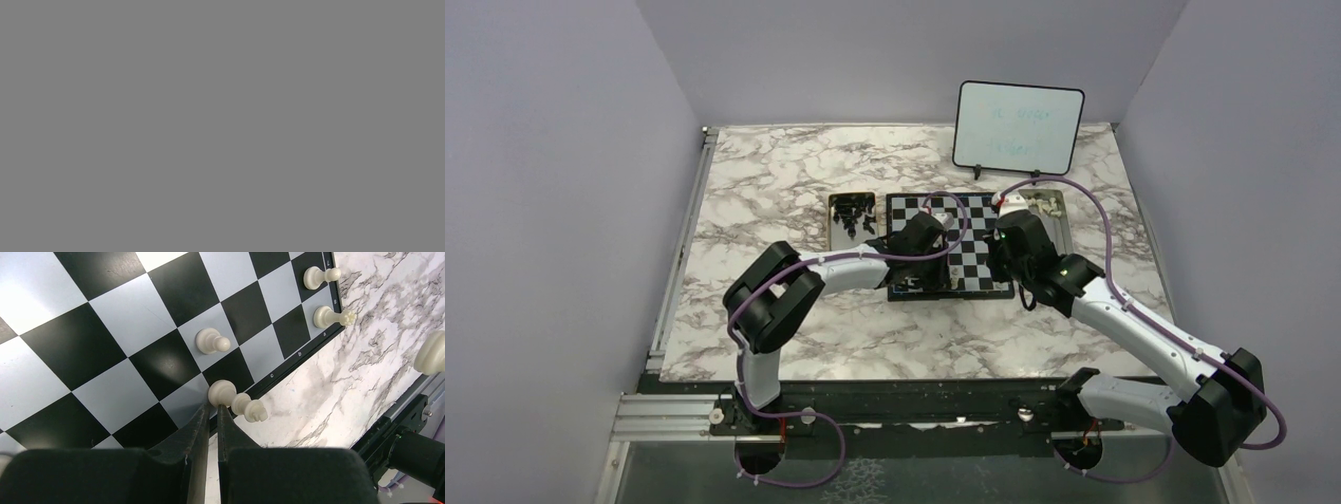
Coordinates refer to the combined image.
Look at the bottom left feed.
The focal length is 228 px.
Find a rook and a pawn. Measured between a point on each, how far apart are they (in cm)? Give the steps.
Rook: at (331, 317), depth ≈ 17.5 cm
Pawn: at (212, 341), depth ≈ 12.9 cm
Gap across the image ≈ 9.3 cm
Depth gap = 17.5 − 12.9 = 4.6 cm
Total distance = √(gap across the image² + depth gap²) = √(9.3² + 4.6²) = 10.4 cm
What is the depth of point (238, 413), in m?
0.138
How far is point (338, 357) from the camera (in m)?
0.238
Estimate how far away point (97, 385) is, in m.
0.117
